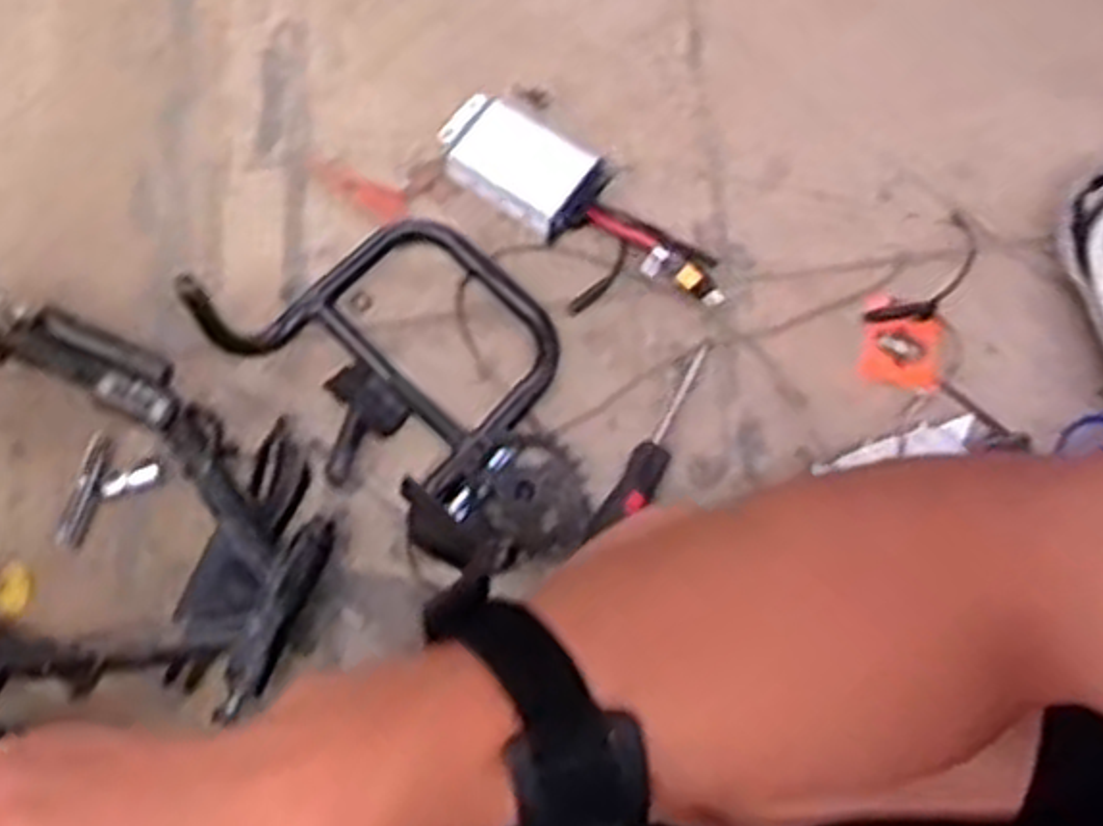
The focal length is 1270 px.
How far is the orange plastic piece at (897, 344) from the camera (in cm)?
93.1
